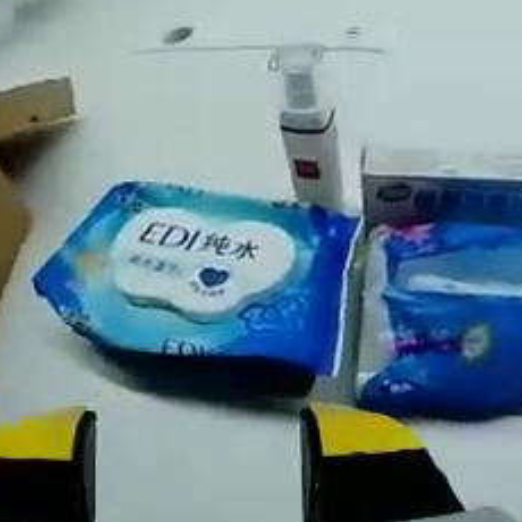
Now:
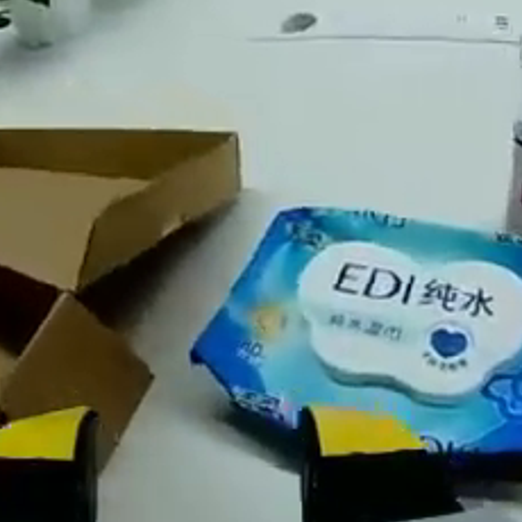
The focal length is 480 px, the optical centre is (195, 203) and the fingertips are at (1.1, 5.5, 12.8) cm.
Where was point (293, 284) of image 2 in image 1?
[113, 238]
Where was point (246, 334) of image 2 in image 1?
[73, 271]
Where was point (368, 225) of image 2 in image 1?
[176, 195]
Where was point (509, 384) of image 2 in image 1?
[260, 310]
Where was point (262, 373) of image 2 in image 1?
[82, 299]
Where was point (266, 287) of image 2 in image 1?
[93, 239]
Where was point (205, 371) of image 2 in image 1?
[42, 296]
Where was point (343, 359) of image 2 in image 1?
[134, 287]
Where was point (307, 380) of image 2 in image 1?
[114, 304]
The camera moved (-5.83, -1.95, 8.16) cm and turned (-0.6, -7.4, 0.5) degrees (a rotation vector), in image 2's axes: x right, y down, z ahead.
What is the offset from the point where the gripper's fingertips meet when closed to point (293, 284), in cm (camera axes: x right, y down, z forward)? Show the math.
Same point in image 1: (113, 238)
Lens distortion: small
With the camera's turn undone = (113, 238) rotated by (0.6, 7.4, -0.5) degrees = (176, 233)
Disparity in x = 176 − 293 = -117 px
Pixels from centre = 176 − 195 = -19 px
Depth = (focal length × move right − pixels from centre × move ahead) / disparity = (480 × (-5.83) − (-19) × 8.16) / (-117) = (-2798.4 − (-155.04)) / (-117) = -2643.36 / (-117) = 22.6 cm
Right of the camera ≈ 4.8 cm
Down from the camera ≈ 4.0 cm
Offset = (right, down, depth) − fingertips = (4.8, 4.0, 22.6) − (1.1, 5.5, 12.8) = (3.7, -1.5, 9.8) cm
Between the fingers? no
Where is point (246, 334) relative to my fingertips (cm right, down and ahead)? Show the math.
Same point in image 1: (73, 271)
Lens distortion: small
With the camera's turn undone = (73, 271) rotated by (0.6, 7.4, -0.5) degrees = (138, 265)
Disparity in x = 138 − 246 = -108 px
Pixels from centre = 138 − 195 = -57 px
Depth = (focal length × move right − pixels from centre × move ahead) / disparity = (480 × (-5.83) − (-57) × 8.16) / (-108) = (-2798.4 − (-465.12)) / (-108) = -2333.28 / (-108) = 21.6 cm
Right of the camera ≈ 2.4 cm
Down from the camera ≈ 6.1 cm
Offset = (right, down, depth) − fingertips = (2.4, 6.1, 21.6) − (1.1, 5.5, 12.8) = (1.3, 0.6, 8.8) cm
Between the fingers? no
